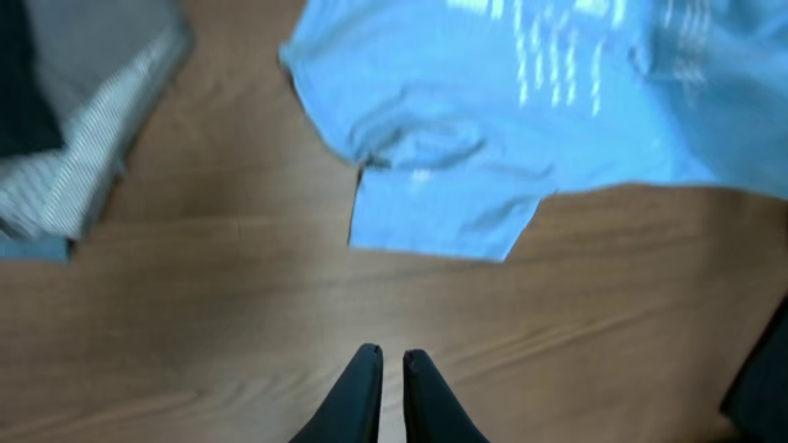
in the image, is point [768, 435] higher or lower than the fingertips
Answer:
lower
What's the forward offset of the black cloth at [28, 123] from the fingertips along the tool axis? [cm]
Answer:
approx. 17.4 centimeters
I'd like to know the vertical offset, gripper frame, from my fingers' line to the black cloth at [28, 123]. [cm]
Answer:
up by 1.9 centimeters
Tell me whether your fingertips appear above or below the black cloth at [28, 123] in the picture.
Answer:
below
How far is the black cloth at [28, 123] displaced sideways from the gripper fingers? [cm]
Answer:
left by 22.6 centimeters
